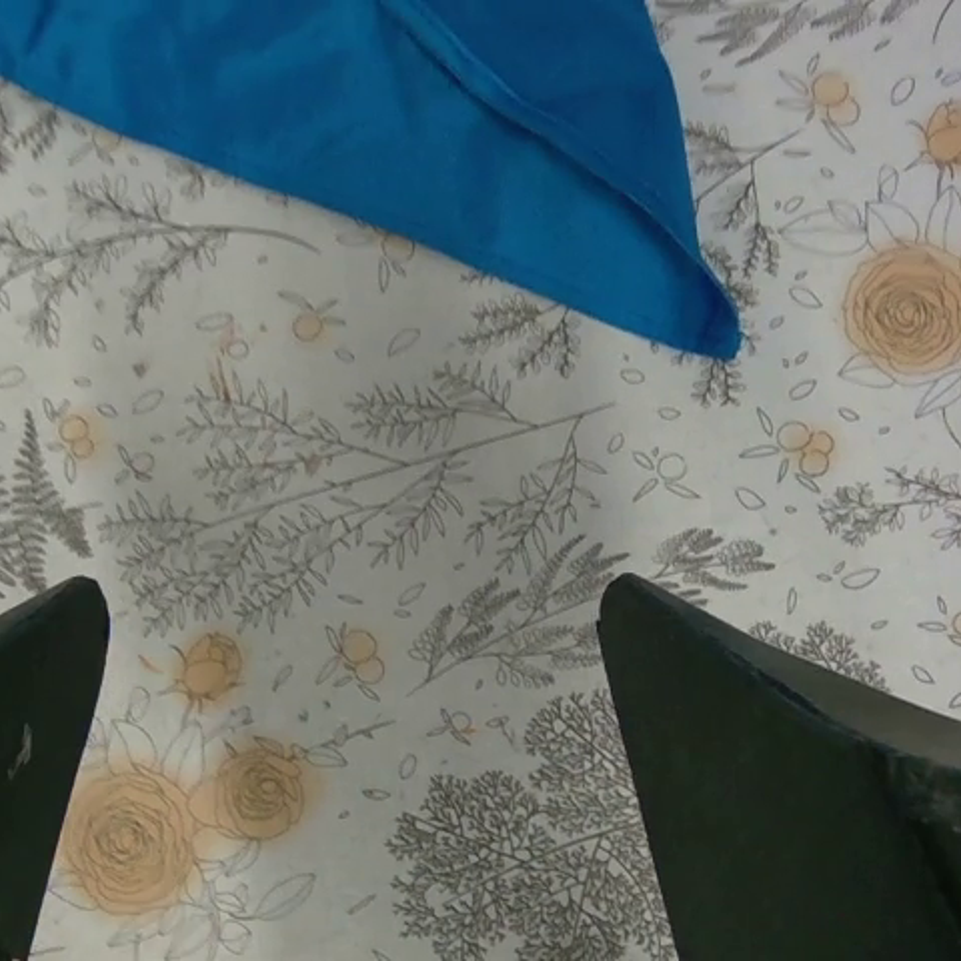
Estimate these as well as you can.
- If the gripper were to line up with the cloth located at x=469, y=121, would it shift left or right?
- Relative to the end effector, the cloth located at x=469, y=121 falls on the right.
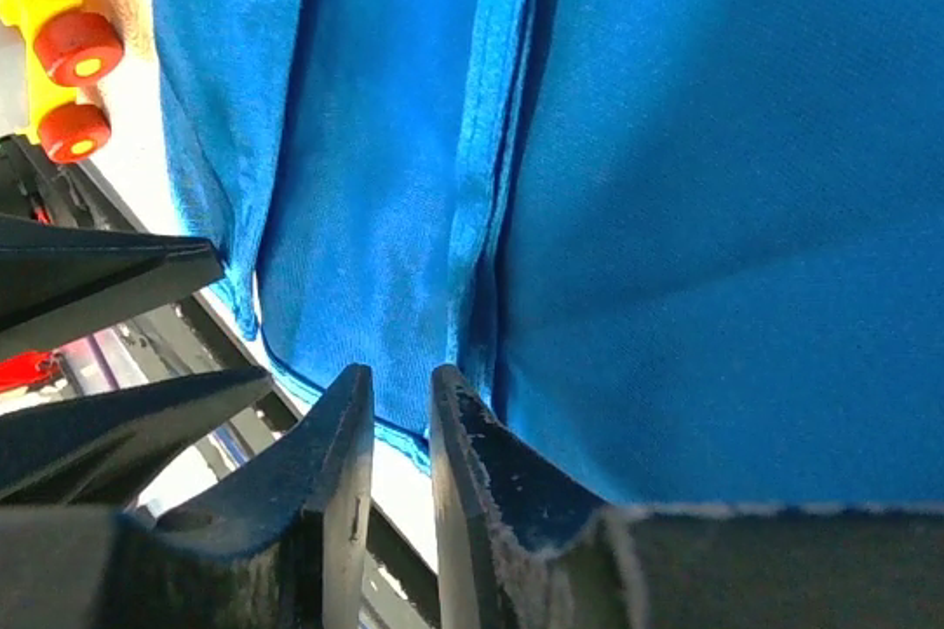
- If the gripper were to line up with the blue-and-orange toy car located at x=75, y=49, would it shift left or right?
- Relative to the end effector, the blue-and-orange toy car located at x=75, y=49 falls on the left.
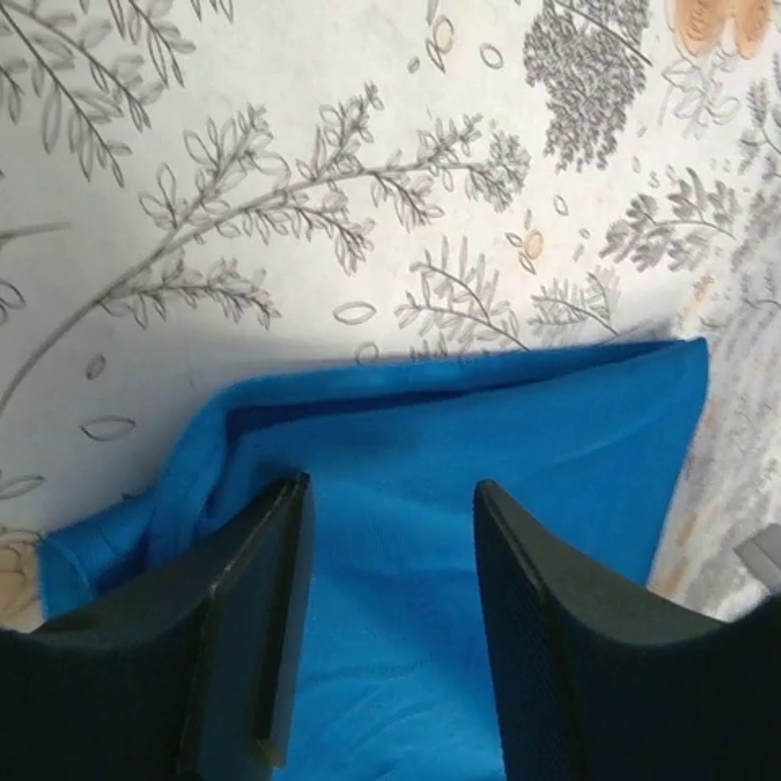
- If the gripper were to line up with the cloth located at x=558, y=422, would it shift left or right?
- Relative to the end effector, the cloth located at x=558, y=422 falls on the right.
